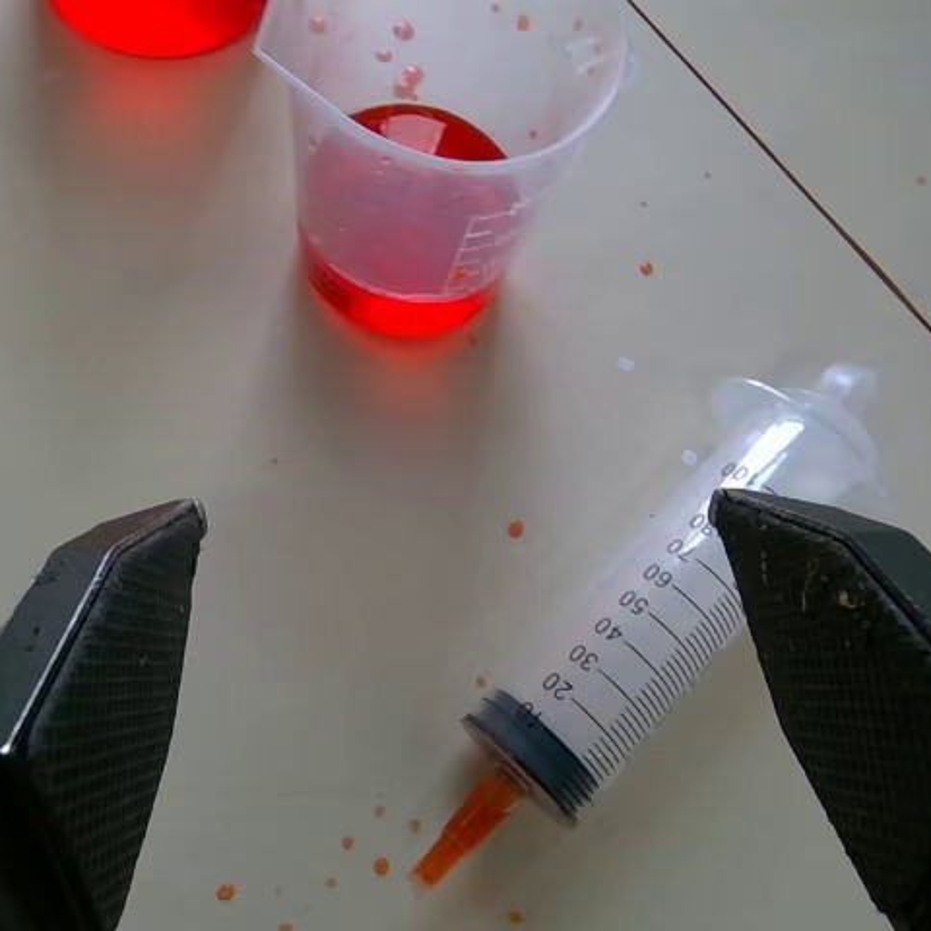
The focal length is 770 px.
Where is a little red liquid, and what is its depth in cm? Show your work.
Pixel: (136, 28)
Edge pixels: (74, 29), (253, 29)
Apparent size = 253 - 74 = 179 px
Physical size ≈ 5.9 cm
Depth = focal length × physical size / apparent size = 770 × 5.9 / 179 = 25.4 cm
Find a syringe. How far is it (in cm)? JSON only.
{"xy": [588, 697], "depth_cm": 19.0}
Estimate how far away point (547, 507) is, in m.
0.230
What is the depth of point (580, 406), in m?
0.241
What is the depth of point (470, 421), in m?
0.236
